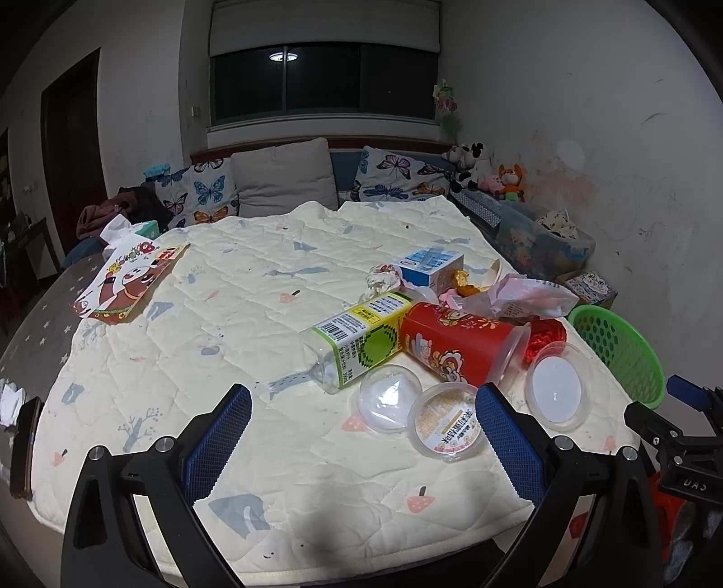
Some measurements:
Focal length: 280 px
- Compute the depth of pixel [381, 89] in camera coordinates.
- It's roughly 1930 millimetres from the lens.
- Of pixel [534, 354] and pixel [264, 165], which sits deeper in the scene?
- The more distant is pixel [264, 165].
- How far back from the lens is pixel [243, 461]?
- Around 194 millimetres.
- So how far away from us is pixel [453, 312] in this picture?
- Looks like 253 millimetres.
